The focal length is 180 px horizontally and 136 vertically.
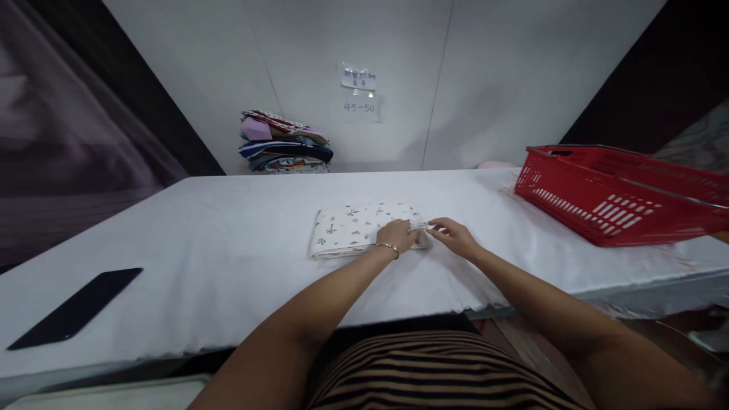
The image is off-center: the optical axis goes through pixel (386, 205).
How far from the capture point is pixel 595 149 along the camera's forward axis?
683 mm

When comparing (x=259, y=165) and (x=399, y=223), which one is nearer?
(x=399, y=223)

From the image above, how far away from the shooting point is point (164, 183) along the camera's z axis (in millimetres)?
1243

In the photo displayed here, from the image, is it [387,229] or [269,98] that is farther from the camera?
[269,98]

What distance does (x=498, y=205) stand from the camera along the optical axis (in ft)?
2.245

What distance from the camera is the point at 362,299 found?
0.353m

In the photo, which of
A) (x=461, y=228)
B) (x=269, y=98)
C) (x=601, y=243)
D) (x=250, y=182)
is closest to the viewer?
(x=461, y=228)

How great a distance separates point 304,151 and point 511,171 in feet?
3.865

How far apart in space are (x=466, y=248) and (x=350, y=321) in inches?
11.24

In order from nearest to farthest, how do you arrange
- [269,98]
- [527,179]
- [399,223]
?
[399,223], [527,179], [269,98]

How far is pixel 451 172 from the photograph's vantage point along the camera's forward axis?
996 mm

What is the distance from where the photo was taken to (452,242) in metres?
0.373

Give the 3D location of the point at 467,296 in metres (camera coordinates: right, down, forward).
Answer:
(0.165, 0.247, 0.361)

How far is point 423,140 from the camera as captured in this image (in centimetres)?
144.7

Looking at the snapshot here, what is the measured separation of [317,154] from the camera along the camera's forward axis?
102.1cm

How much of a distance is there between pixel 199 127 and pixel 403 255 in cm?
146.0

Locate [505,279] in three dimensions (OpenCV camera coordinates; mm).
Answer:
(210, 173, 312)

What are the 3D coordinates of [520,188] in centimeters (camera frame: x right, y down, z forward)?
(56.1, -9.2, 74.0)

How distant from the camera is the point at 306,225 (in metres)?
0.516

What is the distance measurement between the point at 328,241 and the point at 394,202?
11.03 inches

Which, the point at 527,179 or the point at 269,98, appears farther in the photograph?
the point at 269,98

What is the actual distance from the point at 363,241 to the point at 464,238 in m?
0.233

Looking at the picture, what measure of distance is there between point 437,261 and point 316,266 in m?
0.297
